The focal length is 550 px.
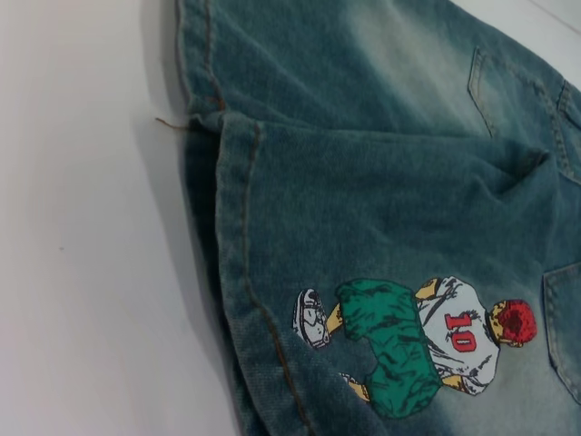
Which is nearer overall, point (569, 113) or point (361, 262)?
point (361, 262)

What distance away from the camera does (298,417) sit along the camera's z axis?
0.188 metres

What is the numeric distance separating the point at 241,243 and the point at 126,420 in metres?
0.072

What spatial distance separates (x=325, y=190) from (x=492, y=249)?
12.6 centimetres

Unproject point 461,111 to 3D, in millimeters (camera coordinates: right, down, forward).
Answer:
(122, -76, 385)

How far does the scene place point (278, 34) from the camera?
0.286 meters

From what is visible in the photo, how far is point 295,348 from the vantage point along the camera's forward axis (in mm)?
195

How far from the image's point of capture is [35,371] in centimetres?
15.3

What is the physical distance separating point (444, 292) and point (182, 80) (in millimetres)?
163

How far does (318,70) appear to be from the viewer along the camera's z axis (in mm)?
297

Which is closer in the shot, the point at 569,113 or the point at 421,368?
the point at 421,368

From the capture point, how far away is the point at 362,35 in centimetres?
34.1

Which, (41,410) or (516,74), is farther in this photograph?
(516,74)

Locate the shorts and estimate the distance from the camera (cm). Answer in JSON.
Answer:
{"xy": [238, 301], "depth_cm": 19.6}

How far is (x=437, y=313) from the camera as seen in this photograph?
271mm

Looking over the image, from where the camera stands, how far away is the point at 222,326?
0.647 feet

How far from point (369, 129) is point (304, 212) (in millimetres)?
93

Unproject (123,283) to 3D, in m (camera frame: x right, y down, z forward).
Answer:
(-0.052, 0.020, 0.179)
